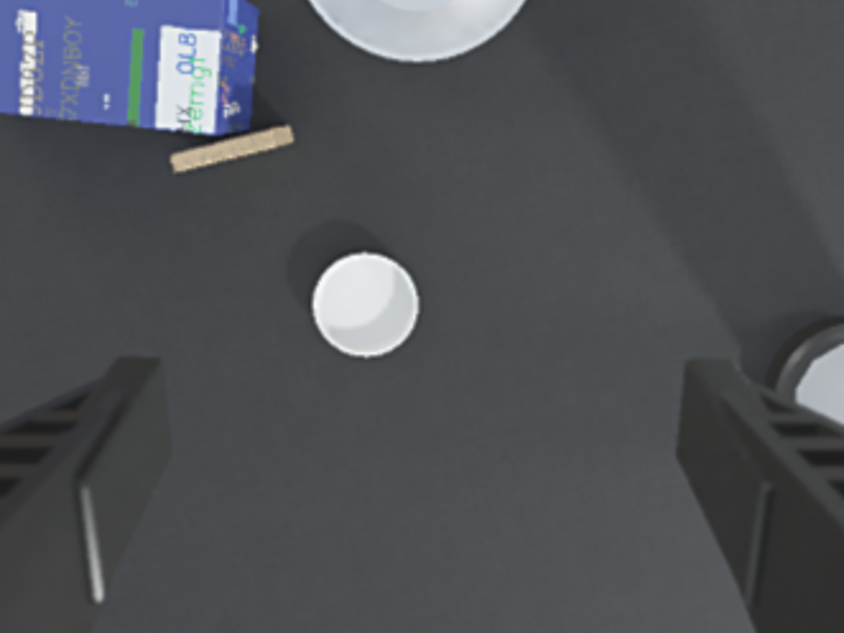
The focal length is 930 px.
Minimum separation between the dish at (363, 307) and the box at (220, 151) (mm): 71 millimeters
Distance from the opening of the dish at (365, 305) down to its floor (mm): 10 millimeters
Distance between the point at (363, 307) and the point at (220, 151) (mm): 131 millimeters
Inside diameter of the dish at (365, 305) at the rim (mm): 55 millimeters
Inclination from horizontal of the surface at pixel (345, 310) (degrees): 0 degrees
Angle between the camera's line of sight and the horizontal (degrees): 77 degrees
